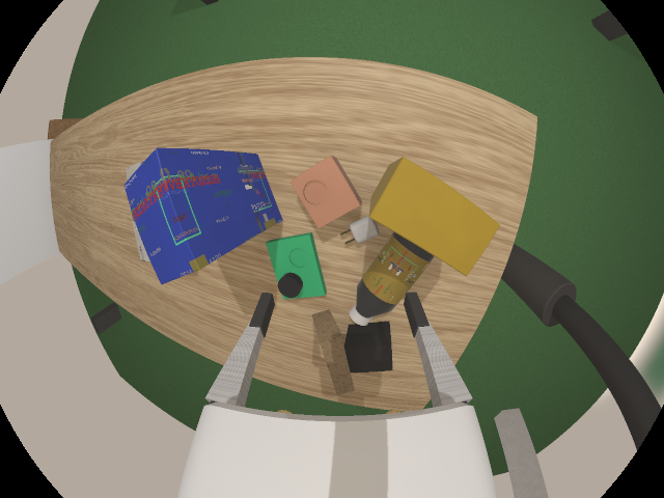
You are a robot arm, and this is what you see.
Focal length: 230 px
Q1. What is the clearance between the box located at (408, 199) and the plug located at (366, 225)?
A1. 0.018 m

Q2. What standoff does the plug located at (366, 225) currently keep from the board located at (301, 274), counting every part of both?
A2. 0.038 m

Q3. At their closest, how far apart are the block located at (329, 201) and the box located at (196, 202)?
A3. 0.042 m

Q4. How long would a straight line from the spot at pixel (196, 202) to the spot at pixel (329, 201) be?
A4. 0.138 m

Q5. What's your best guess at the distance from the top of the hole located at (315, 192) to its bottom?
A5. 0.004 m

